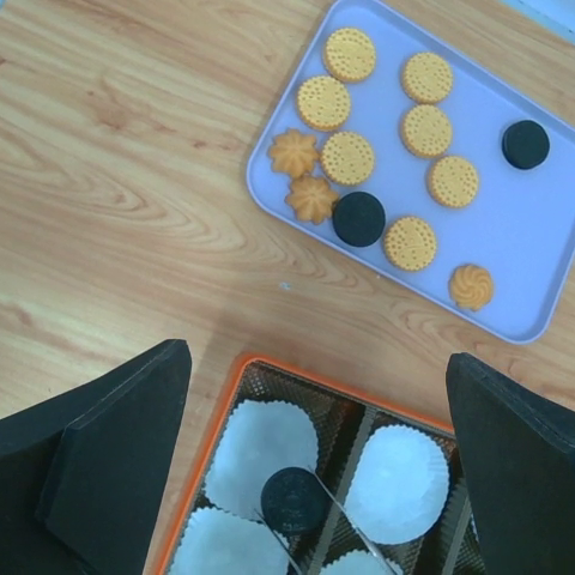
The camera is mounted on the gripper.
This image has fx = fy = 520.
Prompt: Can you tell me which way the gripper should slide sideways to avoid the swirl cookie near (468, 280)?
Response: left

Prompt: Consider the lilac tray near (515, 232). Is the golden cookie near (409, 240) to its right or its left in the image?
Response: left

